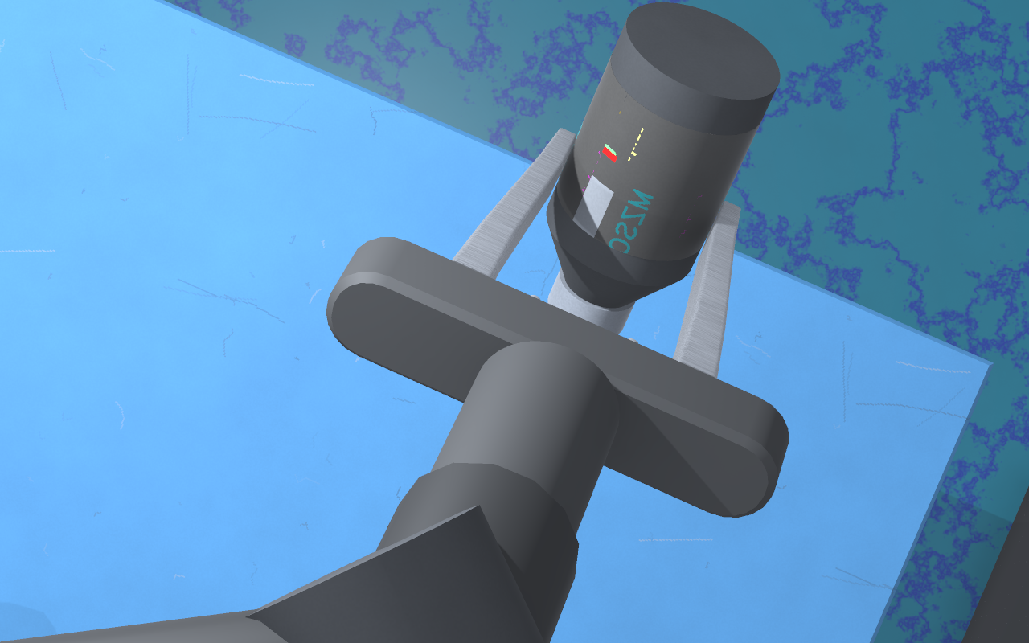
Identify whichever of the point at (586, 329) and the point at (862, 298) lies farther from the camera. the point at (862, 298)
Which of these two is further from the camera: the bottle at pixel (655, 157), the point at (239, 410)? the point at (239, 410)
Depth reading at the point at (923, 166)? approx. 1.97 m
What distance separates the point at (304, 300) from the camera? approx. 1.23 m
